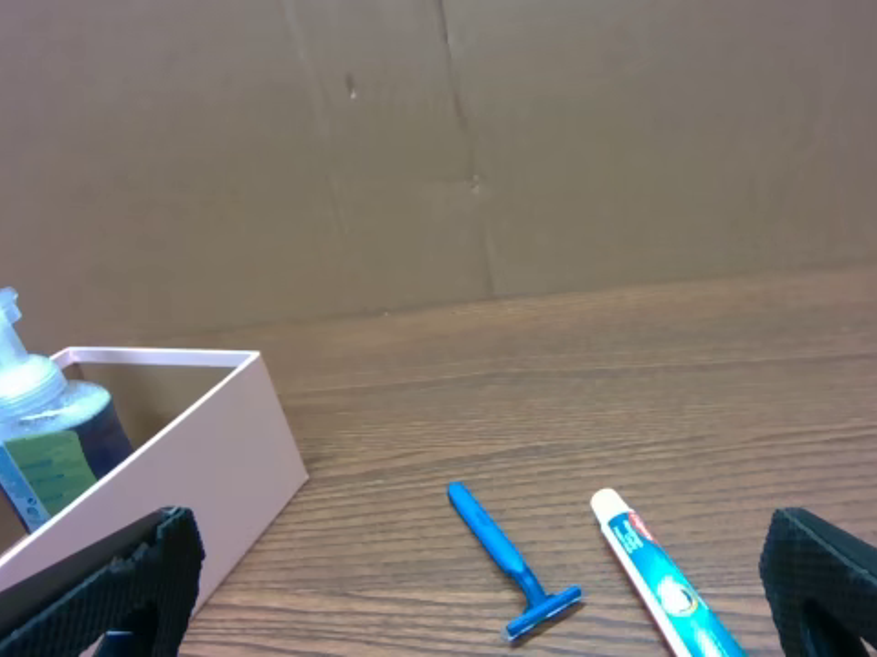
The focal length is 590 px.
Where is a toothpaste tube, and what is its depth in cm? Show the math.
Pixel: (691, 628)
Opposite edges: (642, 594), (677, 567)
Apparent size = √((677 - 642)² + (594 - 567)²) = 44 px
Real size ≈ 2.0 cm
Distance = focal length · real size / apparent size = 590 · 2.0 / 44 = 26.8 cm
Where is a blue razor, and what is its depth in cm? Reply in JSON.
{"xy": [545, 604], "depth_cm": 28.3}
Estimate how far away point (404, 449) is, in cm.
43.1
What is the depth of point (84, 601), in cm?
7.1
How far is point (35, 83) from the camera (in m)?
0.598
